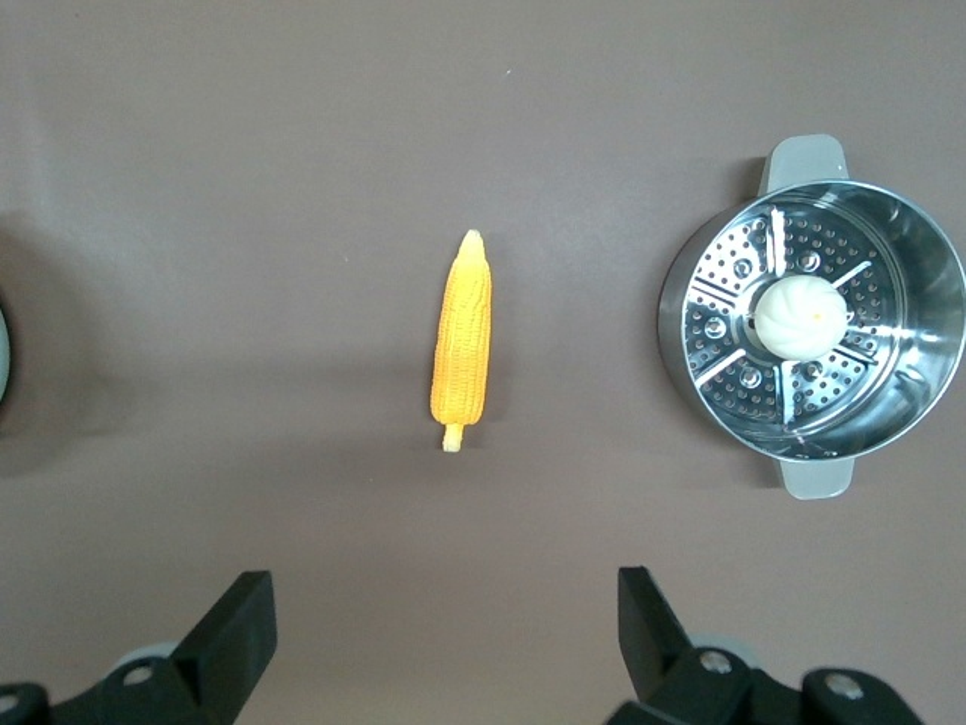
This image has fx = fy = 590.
Question: By how much should the gripper move forward to bring its tips level with the corn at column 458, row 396?
Answer: 37.5 centimeters or so.

